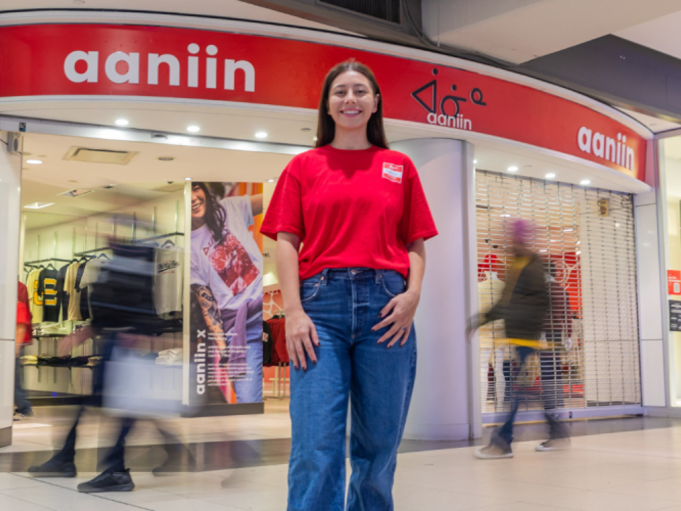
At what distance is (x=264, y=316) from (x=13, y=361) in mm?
7658

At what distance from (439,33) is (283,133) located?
4.77ft

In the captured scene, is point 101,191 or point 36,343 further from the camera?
point 36,343

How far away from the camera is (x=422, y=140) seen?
241 inches

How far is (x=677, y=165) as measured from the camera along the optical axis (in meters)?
9.77

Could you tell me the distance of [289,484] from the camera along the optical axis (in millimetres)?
1762

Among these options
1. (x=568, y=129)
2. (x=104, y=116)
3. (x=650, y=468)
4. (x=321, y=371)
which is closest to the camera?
(x=321, y=371)

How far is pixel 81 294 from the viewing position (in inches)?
161

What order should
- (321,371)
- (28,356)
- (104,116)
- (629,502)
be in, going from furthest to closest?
1. (28,356)
2. (104,116)
3. (629,502)
4. (321,371)

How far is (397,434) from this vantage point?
179 cm

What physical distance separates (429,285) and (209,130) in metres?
2.20

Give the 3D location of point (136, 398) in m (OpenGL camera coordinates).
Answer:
(-1.10, -0.77, -3.87)

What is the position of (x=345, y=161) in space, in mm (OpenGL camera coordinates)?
(13, 245, -1870)

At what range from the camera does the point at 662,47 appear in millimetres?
7129

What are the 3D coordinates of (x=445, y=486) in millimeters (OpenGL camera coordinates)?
(549, -1208, -3752)

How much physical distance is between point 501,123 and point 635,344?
3765mm

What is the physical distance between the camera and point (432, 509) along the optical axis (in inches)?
125

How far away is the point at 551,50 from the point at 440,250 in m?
1.87

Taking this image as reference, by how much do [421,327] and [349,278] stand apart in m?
4.34

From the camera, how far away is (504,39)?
5.65 m

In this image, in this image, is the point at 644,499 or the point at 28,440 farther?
the point at 28,440

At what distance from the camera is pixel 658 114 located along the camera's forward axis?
7484mm

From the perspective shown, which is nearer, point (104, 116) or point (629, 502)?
point (629, 502)
